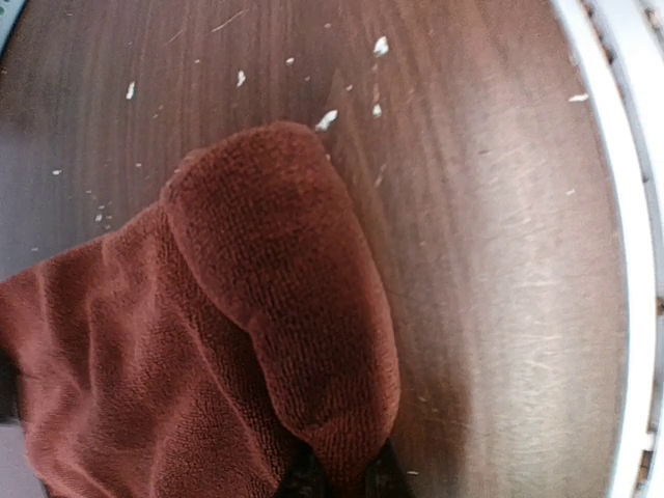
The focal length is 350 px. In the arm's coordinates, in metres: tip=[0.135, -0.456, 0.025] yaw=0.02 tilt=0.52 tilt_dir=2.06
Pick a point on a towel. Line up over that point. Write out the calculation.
Towel: pixel (213, 337)
Spot straight below the gripper: (355, 421)
Offset right in the image ≈ -0.049 m
Offset up in the image ≈ 0.027 m
Image right, in the arm's axes = (cos(yaw), sin(yaw)) = (cos(0.02), sin(0.02)) = (1.000, 0.020)
Image up, in the arm's axes = (-sin(yaw), cos(yaw)) = (-0.020, 1.000)
Move = offset right × image right + offset up × image up = -0.049 × (1.000, 0.020) + 0.027 × (-0.020, 1.000) = (-0.050, 0.026) m
Goal = tip + move = (0.135, -0.456) + (-0.050, 0.026) = (0.085, -0.430) m
Distance to move = √((-0.050)² + 0.026²) = 0.056 m
Already lined up (within 0.02 m)? 0.056 ≥ 0.02, so no
